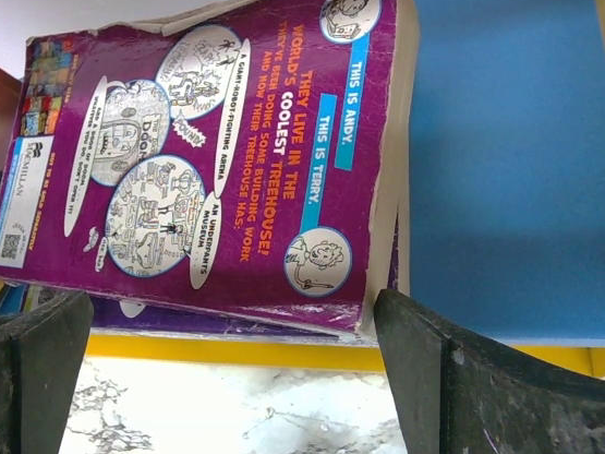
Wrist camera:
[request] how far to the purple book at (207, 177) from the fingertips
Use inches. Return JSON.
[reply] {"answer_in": 2.2}
